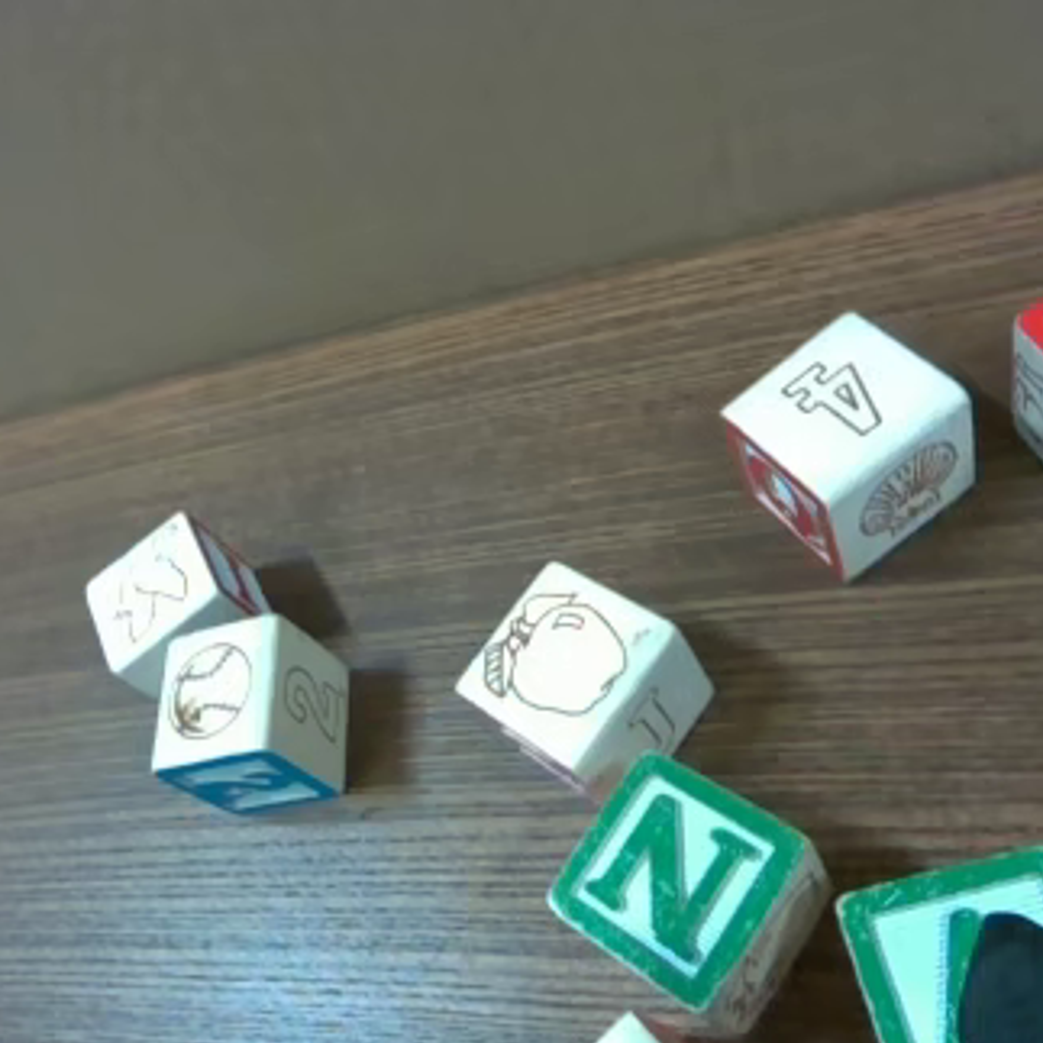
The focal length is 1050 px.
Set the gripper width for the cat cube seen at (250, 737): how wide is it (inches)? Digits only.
1.5
